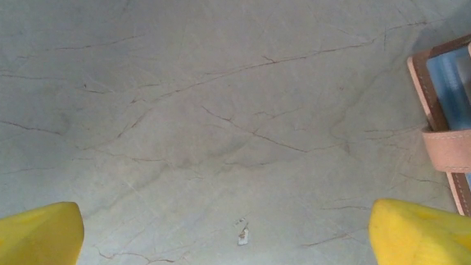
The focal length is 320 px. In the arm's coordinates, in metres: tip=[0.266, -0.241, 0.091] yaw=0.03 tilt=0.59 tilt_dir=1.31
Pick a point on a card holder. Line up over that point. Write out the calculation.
Card holder: at (459, 152)
Where the gripper would land: (197, 180)
Error right in the picture ≈ 0.128 m
Error up in the picture ≈ 0.013 m
Picture right, in the arm's axes = (cos(yaw), sin(yaw)) = (cos(0.03), sin(0.03)) = (1.000, 0.030)
Picture up, in the arm's axes = (-sin(yaw), cos(yaw)) = (-0.030, 1.000)
Move = error right × picture right + error up × picture up = 0.128 × (1.000, 0.030) + 0.013 × (-0.030, 1.000) = (0.128, 0.017) m
New position = tip + move = (0.266, -0.241) + (0.128, 0.017) = (0.394, -0.224) m
Length of the move = √(0.128² + 0.017²) = 0.129 m
Lined up to begin with (within 0.02 m)? 0.129 ≥ 0.02, so no
